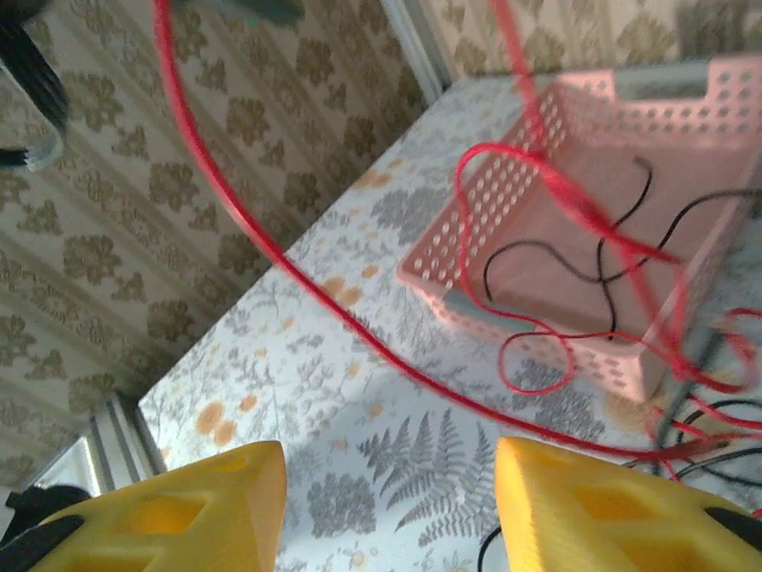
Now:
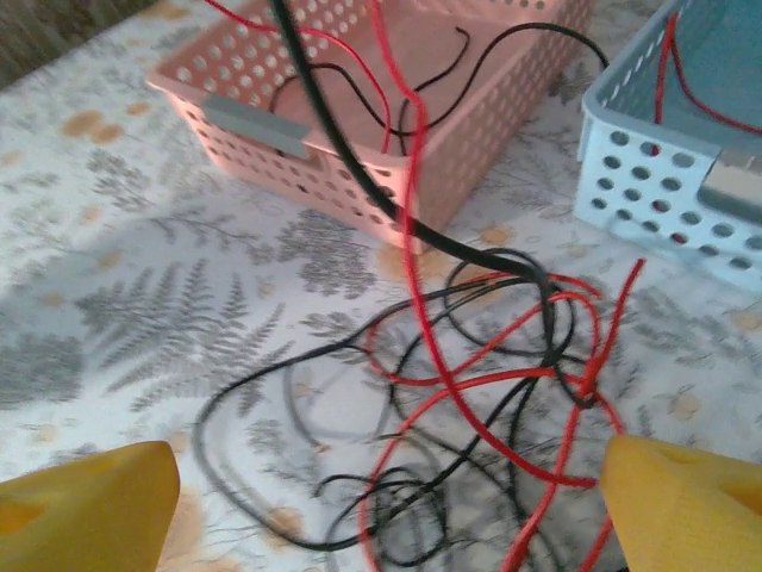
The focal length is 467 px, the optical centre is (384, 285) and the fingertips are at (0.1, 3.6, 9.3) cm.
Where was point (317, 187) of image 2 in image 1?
[540, 349]
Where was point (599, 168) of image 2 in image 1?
out of view
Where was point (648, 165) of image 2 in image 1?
out of view
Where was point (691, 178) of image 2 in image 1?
out of view
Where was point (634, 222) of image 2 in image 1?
out of view
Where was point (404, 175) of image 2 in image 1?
[634, 363]
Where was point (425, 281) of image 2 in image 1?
[656, 431]
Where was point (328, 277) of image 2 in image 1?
[560, 425]
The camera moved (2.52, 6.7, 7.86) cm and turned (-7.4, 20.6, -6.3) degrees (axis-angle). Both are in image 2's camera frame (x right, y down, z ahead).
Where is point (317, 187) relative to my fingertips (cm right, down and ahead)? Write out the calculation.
In image 1: (540, 349)
Lens distortion: small
With the camera's turn undone = (540, 349) rotated by (7.4, -20.6, 6.3) degrees = (362, 293)
Disparity in y = 293 - 187 = 106 px
Pixels from centre = 293 - 285 = 8 px
Depth = (focal length * move down - pixels from centre * move ahead) / disparity = (467 * 6.7 - 8 * 7.86) / 106 = (3128.9 - 62.88) / 106 = 3066.02 / 106 = 28.9 cm
Right of the camera = (x - centre x) * depth / focal length = (317 - 384) * 28.9 / 467 = -4.1 cm
Down from the camera = (y - centre y) * depth / focal length = (187 - 285) * 28.9 / 467 = -6.1 cm
Offset = (right, down, depth) - fingertips = (-4.1, -6.1, 28.9) - (0.1, 3.6, 9.3) = (-4.2, -9.7, 19.6) cm
Between the fingers? no
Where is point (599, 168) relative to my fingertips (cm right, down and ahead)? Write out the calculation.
In image 1: out of view, so can't triangulate
Depth ~ 24.3 cm
Right of the camera ~ 11.3 cm
Down from the camera ~ -6.2 cm
Offset = (right, down, depth) - fingertips = (11.3, -6.2, 24.3) - (0.1, 3.6, 9.3) = (11.2, -9.8, 15.0) cm
Between the fingers? no
